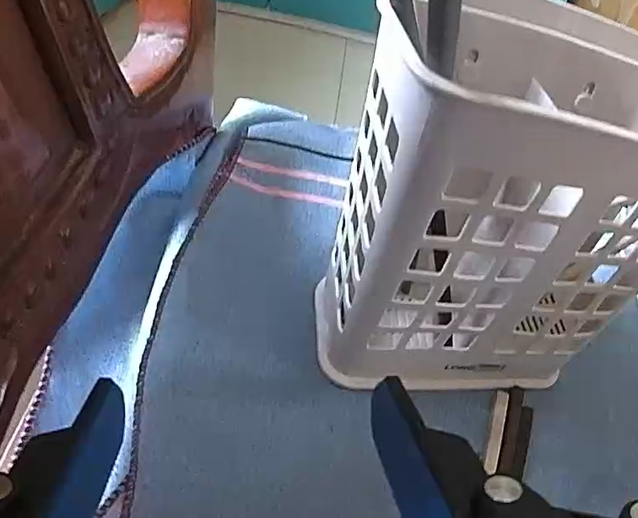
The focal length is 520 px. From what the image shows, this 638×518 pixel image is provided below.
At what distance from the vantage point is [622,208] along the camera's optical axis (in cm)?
16.0

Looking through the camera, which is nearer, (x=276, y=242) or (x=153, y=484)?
(x=153, y=484)

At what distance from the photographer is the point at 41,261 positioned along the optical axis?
14.6 cm

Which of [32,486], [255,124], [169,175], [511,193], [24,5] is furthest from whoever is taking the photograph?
[255,124]

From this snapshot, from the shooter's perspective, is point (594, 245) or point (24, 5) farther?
point (594, 245)

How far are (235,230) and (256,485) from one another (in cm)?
13.0

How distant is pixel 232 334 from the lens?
0.758ft

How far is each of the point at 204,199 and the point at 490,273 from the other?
0.15 m

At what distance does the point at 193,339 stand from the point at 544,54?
19.1 centimetres

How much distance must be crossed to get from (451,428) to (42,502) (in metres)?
0.20

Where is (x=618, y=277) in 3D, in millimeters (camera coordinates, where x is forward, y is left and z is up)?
(191, -126, -8)

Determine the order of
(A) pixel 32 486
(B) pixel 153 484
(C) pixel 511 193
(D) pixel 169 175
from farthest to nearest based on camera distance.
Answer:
1. (D) pixel 169 175
2. (B) pixel 153 484
3. (C) pixel 511 193
4. (A) pixel 32 486

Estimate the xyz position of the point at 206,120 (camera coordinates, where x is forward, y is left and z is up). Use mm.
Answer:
(285, 63, 80)

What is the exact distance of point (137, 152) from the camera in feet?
0.65

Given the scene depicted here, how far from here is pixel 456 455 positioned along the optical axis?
0.09 meters

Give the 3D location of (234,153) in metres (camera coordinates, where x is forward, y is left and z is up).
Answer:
(0.298, 0.049, 0.062)

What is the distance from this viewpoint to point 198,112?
10.46 inches

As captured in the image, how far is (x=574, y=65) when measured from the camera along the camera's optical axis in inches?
7.35

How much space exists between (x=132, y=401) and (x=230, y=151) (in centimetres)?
16.1

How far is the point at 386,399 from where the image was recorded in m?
0.11

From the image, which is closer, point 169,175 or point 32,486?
point 32,486

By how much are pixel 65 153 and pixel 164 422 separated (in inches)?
4.39

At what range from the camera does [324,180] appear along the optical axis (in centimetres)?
30.3
